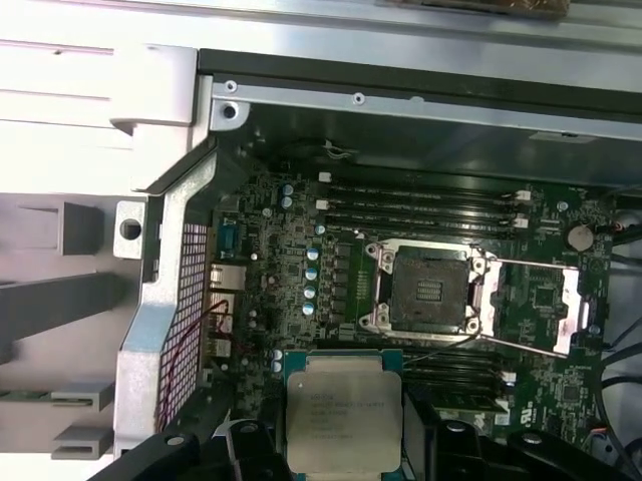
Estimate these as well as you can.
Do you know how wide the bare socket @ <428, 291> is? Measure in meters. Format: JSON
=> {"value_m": 0.07}
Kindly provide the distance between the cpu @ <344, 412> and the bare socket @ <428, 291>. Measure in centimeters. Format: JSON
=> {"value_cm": 18}
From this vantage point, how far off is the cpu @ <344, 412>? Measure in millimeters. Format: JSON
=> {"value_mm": 147}
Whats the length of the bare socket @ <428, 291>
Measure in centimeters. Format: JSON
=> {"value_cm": 14}
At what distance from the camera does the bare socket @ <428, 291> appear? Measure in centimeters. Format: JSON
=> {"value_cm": 31}
